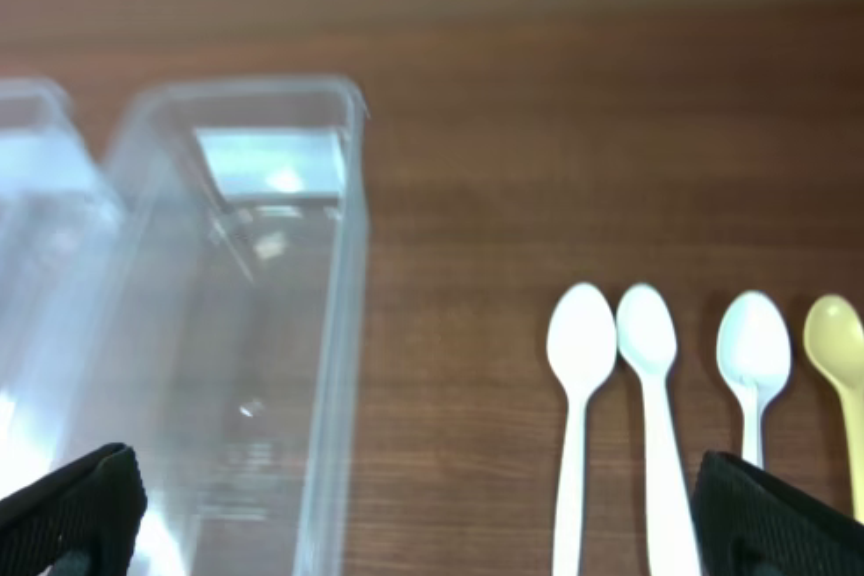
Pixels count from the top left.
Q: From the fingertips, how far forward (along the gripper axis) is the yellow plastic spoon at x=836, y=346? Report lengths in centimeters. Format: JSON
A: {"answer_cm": 19.3}
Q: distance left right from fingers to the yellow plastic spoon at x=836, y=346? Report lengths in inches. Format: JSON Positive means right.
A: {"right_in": 9.0}
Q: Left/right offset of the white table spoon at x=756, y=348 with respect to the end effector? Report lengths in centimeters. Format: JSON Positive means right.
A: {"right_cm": 18.4}
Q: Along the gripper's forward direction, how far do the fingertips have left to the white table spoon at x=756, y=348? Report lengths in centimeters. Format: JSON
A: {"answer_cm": 19.2}
